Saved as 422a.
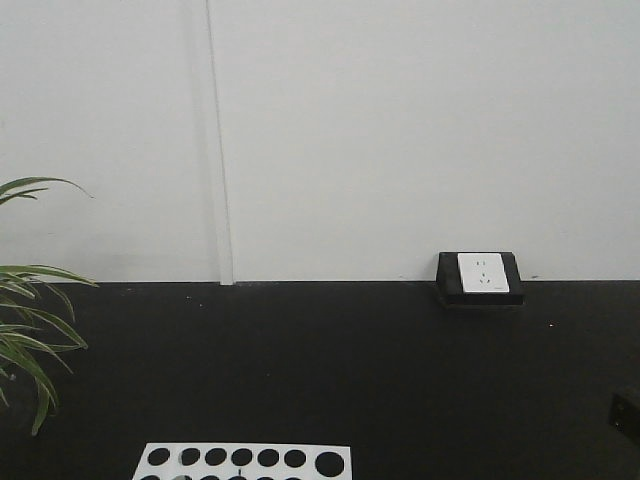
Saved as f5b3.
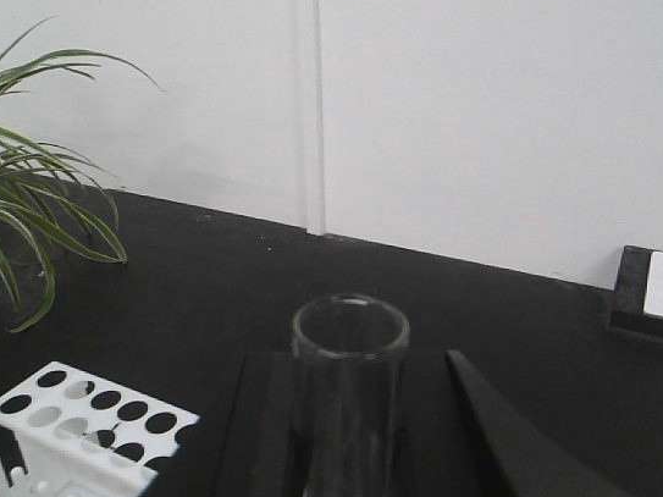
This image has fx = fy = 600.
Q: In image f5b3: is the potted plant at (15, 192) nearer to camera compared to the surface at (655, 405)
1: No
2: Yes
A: 1
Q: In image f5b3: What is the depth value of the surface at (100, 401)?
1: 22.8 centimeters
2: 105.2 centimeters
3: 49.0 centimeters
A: 3
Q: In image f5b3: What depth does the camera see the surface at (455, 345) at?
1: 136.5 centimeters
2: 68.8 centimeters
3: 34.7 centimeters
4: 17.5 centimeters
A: 2
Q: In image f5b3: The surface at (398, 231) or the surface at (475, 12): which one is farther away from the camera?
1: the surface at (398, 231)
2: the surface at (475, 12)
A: 1
